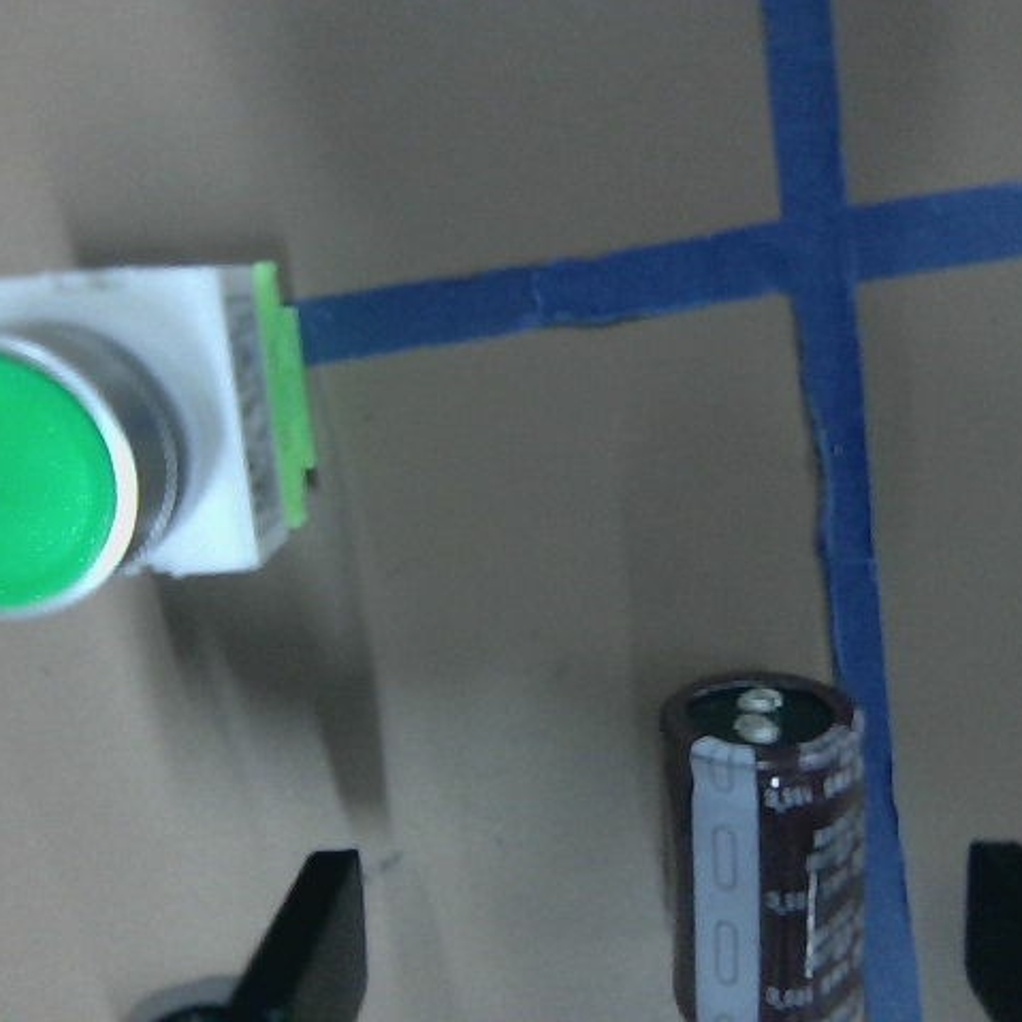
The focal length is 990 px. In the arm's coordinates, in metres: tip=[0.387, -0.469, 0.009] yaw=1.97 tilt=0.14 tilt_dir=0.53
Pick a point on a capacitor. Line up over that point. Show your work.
Capacitor: pixel (760, 745)
Going straight down, the gripper lands at: (656, 867)
Error right in the picture ≈ 0.012 m
Error up in the picture ≈ 0.029 m
Picture right, in the arm's axes = (cos(yaw), sin(yaw)) = (cos(1.97), sin(1.97)) = (-0.389, 0.921)
Picture up, in the arm's axes = (-sin(yaw), cos(yaw)) = (-0.921, -0.389)
Move = error right × picture right + error up × picture up = 0.012 × (-0.389, 0.921) + 0.029 × (-0.921, -0.389) = (-0.031, 0.000) m
New position = tip + move = (0.387, -0.469) + (-0.031, 0.000) = (0.356, -0.469) m
Length of the move = √((-0.031)² + 0.000²) = 0.031 m
Lined up to begin with (within 0.02 m)? 0.031 ≥ 0.02, so no
